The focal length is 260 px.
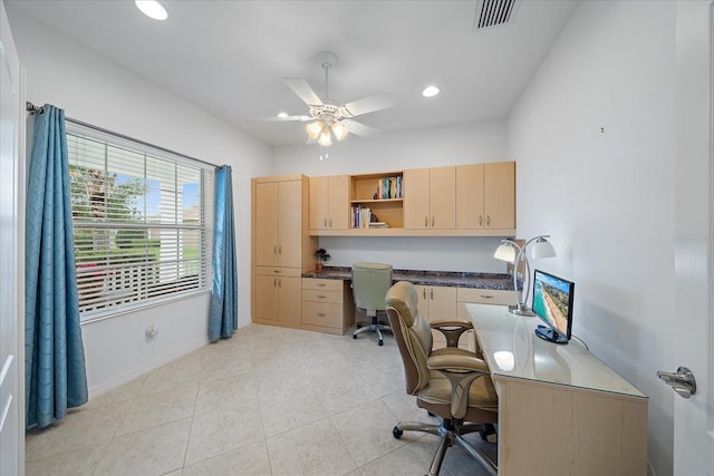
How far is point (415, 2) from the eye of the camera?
168cm

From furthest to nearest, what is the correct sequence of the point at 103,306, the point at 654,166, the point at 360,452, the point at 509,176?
the point at 509,176 > the point at 103,306 > the point at 360,452 > the point at 654,166

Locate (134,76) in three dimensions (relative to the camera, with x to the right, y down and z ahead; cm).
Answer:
(-205, -149, 242)

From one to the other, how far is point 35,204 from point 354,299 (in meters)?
2.98

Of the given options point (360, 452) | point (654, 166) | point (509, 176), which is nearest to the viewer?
point (654, 166)

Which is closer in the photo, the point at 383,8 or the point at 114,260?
the point at 383,8

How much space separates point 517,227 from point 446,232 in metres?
0.77

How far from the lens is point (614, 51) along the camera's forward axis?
1.35 m

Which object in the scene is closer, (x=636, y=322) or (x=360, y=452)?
(x=636, y=322)

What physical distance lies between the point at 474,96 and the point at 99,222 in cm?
376

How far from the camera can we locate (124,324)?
2.37 metres

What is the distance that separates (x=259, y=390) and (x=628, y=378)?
96.2 inches

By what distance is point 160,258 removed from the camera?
2760 millimetres

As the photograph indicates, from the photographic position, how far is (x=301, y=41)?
2.00m

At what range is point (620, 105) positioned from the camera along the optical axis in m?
1.30

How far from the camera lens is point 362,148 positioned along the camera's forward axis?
3932mm

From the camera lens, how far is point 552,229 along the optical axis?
204 cm

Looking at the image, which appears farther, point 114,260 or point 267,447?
point 114,260

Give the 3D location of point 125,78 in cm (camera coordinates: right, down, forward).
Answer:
(-207, -143, 235)

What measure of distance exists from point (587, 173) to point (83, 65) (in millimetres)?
3709

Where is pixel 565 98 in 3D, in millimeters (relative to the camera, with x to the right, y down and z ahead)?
(1456, -976, 1835)

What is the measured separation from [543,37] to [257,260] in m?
3.99

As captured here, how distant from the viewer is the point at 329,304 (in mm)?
3570
